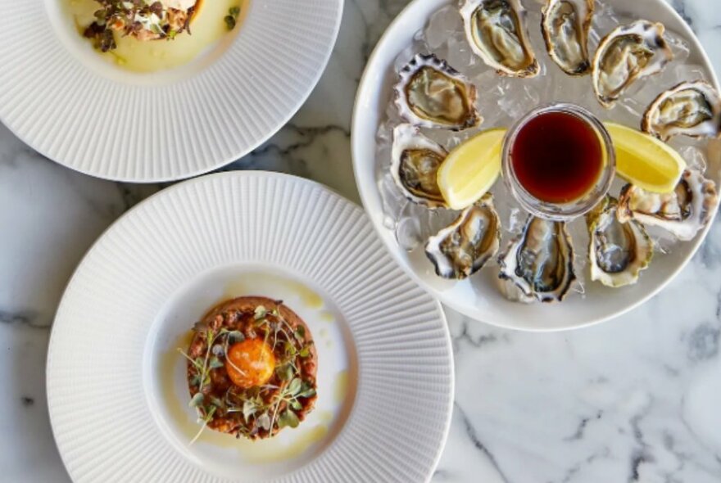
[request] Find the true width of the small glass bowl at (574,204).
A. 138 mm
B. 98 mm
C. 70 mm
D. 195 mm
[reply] C.
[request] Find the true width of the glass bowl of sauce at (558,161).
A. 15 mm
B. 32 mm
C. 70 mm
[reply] C.
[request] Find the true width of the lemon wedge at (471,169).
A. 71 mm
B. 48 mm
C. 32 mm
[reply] C.
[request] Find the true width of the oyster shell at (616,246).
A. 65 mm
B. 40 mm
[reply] B.
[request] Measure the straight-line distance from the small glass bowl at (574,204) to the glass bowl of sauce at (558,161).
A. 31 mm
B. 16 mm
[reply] A.
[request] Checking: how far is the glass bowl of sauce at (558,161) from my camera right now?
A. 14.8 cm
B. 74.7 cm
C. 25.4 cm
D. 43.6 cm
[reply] B.
